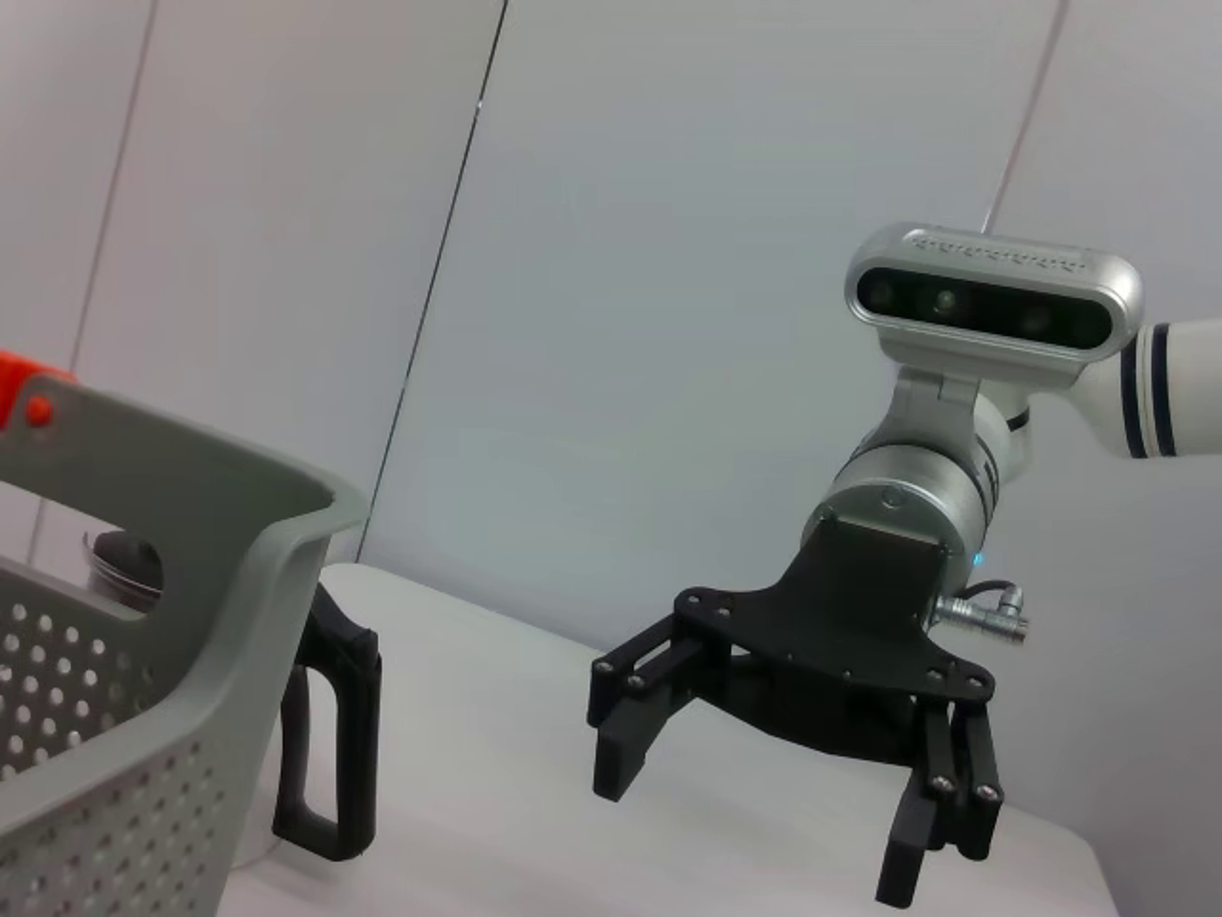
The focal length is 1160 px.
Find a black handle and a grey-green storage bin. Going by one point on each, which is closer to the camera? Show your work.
Black handle: pixel (337, 648), depth ~ 45.1 cm
Grey-green storage bin: pixel (180, 740), depth ~ 23.6 cm
Comparison: 23.6 < 45.1
Answer: grey-green storage bin
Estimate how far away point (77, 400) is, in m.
0.358
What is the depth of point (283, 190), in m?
0.696
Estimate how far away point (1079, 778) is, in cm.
82.9
